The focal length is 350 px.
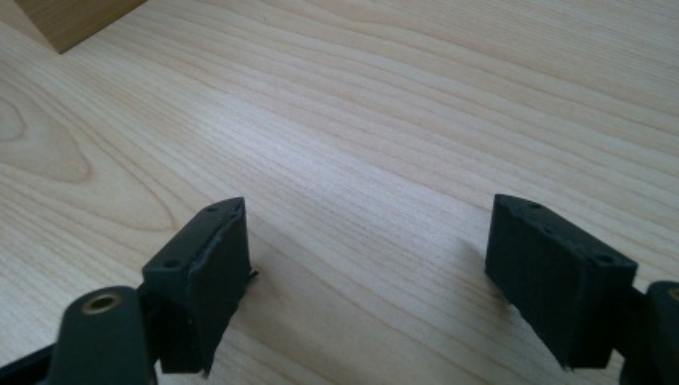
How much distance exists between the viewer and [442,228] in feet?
0.356

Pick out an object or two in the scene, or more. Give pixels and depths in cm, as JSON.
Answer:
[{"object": "box", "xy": [72, 20], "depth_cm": 14.9}]

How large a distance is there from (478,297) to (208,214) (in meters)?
0.075

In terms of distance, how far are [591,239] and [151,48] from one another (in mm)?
174

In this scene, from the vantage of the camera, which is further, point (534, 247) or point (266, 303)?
point (266, 303)

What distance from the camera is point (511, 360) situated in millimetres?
90

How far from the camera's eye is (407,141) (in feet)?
0.413

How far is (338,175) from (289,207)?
20 mm

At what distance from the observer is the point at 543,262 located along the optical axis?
0.223ft

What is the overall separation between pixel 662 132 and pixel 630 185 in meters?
0.031

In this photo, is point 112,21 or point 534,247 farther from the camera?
point 112,21

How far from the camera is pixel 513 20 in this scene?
16.2 centimetres

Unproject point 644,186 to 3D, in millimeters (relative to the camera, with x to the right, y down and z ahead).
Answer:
(102, -2, 115)

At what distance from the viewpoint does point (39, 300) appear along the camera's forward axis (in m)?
0.098

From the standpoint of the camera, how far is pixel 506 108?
5.27 inches

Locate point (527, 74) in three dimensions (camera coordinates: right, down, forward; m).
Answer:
(0.078, -0.049, 0.143)

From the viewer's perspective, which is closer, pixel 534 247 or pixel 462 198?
pixel 534 247

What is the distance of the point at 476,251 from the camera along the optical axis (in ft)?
0.343
